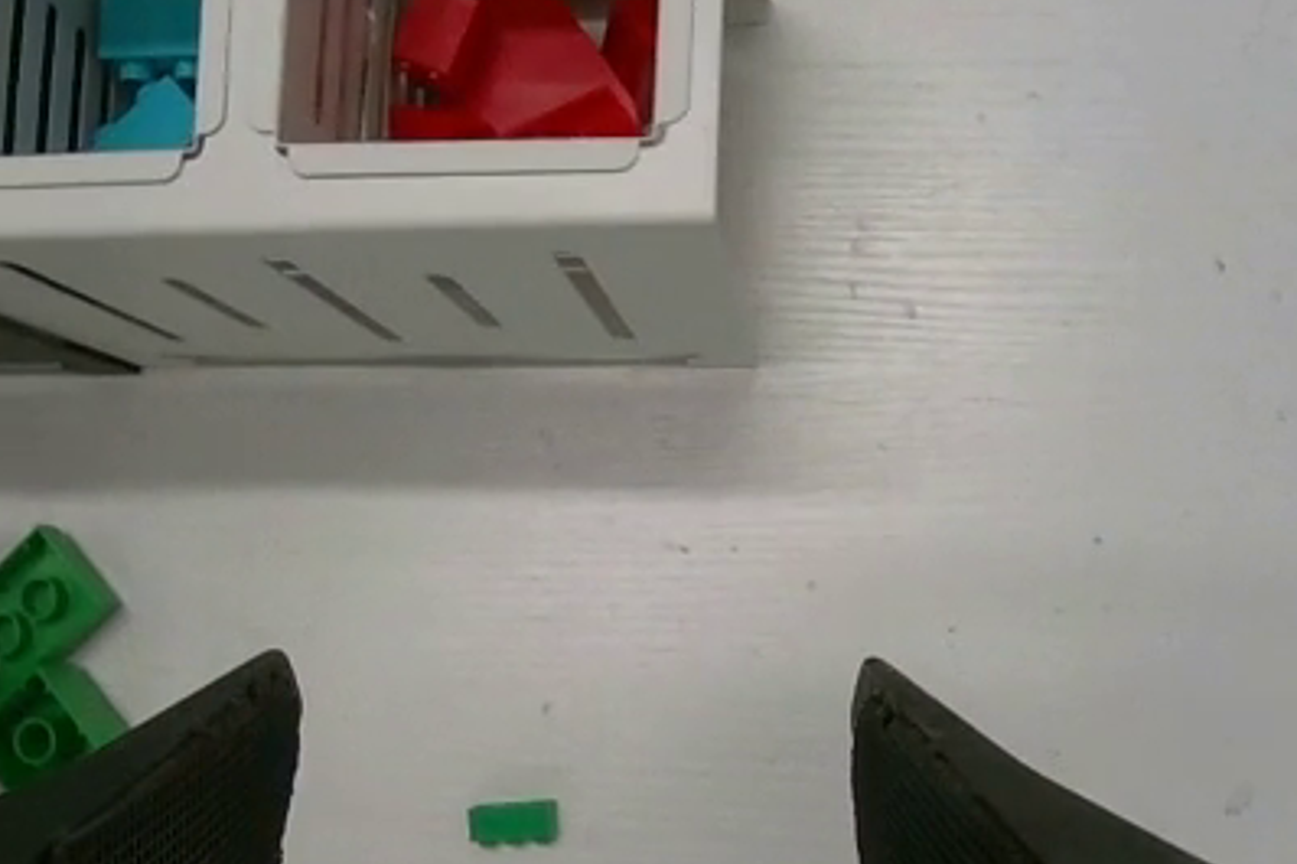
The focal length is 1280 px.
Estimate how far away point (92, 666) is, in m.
0.389
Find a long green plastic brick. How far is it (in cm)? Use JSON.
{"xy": [40, 601], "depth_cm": 38.6}
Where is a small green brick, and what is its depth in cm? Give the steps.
Location: (510, 823)
Opposite edges: (471, 827), (559, 821)
Size in pixels = √((559 − 471)² + (827 − 821)²) = 88 px
Actual size ≈ 2.5 cm
Depth = focal length × actual size ÷ size in pixels = 1280 × 2.5 ÷ 88 = 36.4 cm
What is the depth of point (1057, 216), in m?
0.349
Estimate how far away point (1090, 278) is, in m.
0.347
